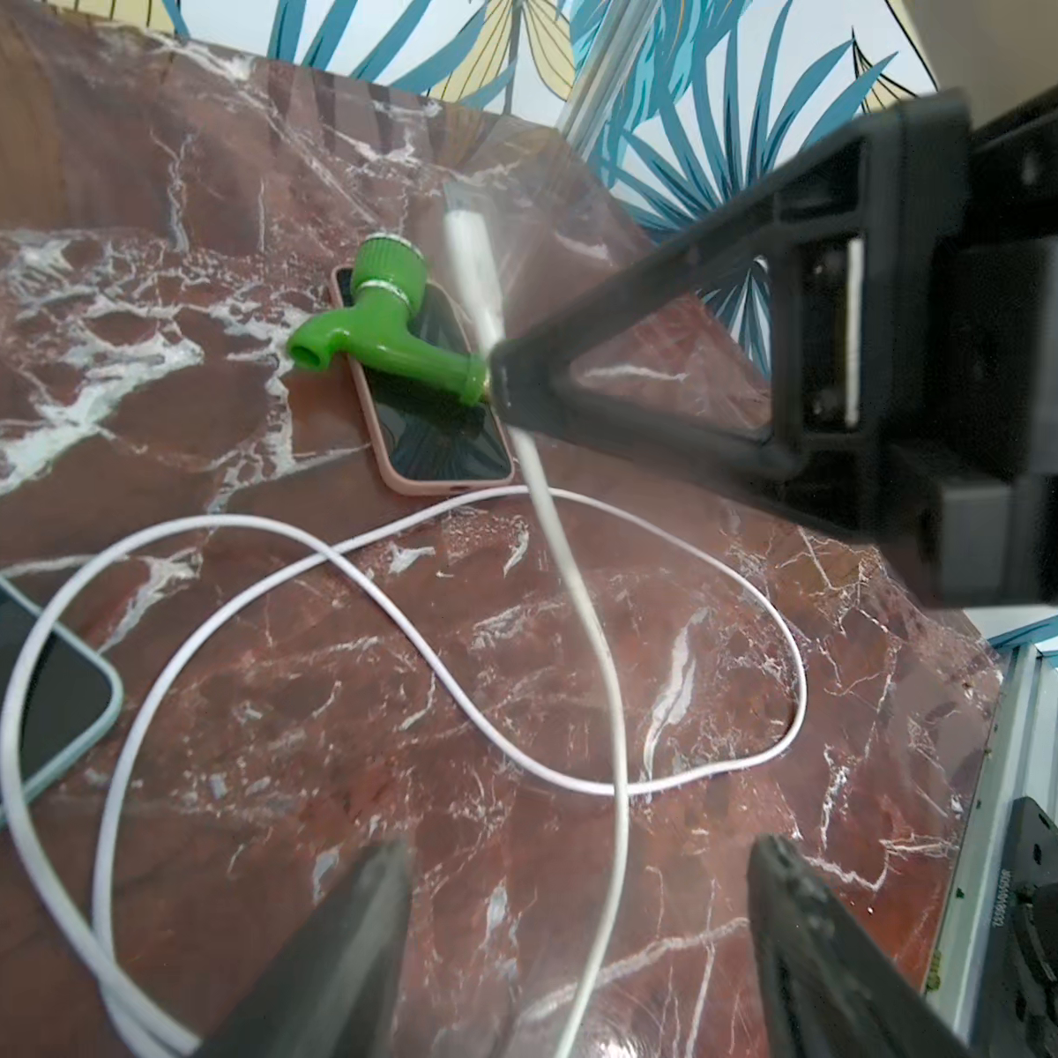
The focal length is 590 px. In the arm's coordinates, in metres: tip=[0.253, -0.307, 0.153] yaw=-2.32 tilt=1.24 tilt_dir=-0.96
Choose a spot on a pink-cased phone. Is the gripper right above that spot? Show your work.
Pink-cased phone: pixel (397, 479)
Spot straight below the gripper: (345, 967)
Gap right in the image ~ -0.023 m (measured parallel to the ground, though from here the point appears right of the landing spot)
Gap up in the image ~ 0.183 m
Image right, in the arm's axes = (cos(yaw), sin(yaw)) = (cos(-2.32), sin(-2.32)) = (-0.681, -0.732)
Image up, in the arm's axes = (-sin(yaw), cos(yaw)) = (0.732, -0.681)
Move = gap right * image right + gap up * image up = -0.023 * (-0.681, -0.732) + 0.183 * (0.732, -0.681) = (0.150, -0.108) m
Goal = tip + move = (0.253, -0.307) + (0.150, -0.108) = (0.403, -0.415) m
Distance to move = sqrt(0.150**2 + (-0.108)**2) = 0.185 m
Lined up (within 0.02 m)? 0.185 >= 0.02, so no
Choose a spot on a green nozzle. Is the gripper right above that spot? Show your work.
Green nozzle: pixel (368, 328)
Spot straight below the gripper: (345, 967)
Gap right in the image ~ -0.058 m (measured parallel to the ground, though from here the point appears right of the landing spot)
Gap up in the image ~ 0.248 m
Image right, in the arm's axes = (cos(yaw), sin(yaw)) = (cos(-2.32), sin(-2.32)) = (-0.681, -0.732)
Image up, in the arm's axes = (-sin(yaw), cos(yaw)) = (0.732, -0.681)
Move = gap right * image right + gap up * image up = -0.058 * (-0.681, -0.732) + 0.248 * (0.732, -0.681) = (0.221, -0.126) m
Goal = tip + move = (0.253, -0.307) + (0.221, -0.126) = (0.474, -0.433) m
Distance to move = sqrt(0.221**2 + (-0.126)**2) = 0.254 m
Lined up (within 0.02 m)? 0.254 >= 0.02, so no
